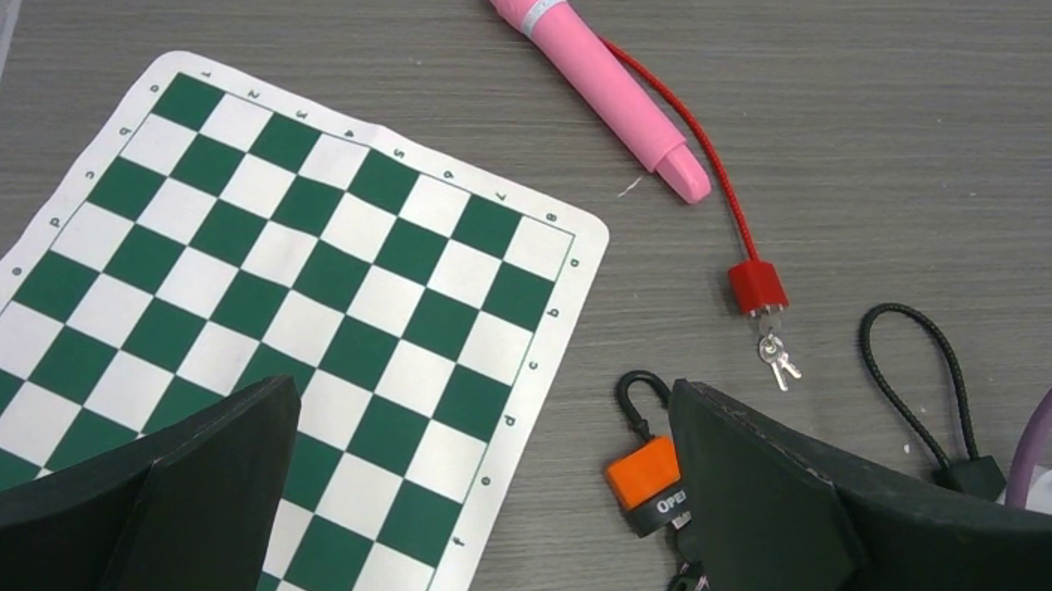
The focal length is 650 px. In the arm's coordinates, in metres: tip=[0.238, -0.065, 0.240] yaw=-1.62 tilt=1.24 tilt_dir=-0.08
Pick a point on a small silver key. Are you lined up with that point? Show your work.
Small silver key: at (772, 352)
Going straight down, the gripper lands at: (454, 491)
Error right in the picture ≈ 0.201 m
Error up in the picture ≈ 0.086 m
Picture right, in the arm's axes = (cos(yaw), sin(yaw)) = (cos(-1.62), sin(-1.62)) = (-0.049, -0.999)
Picture up, in the arm's axes = (-sin(yaw), cos(yaw)) = (0.999, -0.049)
Move = error right × picture right + error up × picture up = 0.201 × (-0.049, -0.999) + 0.086 × (0.999, -0.049) = (0.076, -0.205) m
Goal = tip + move = (0.238, -0.065) + (0.076, -0.205) = (0.314, -0.270) m
Distance to move = √(0.076² + (-0.205)²) = 0.219 m
Lined up (within 0.02 m)? 0.219 ≥ 0.02, so no
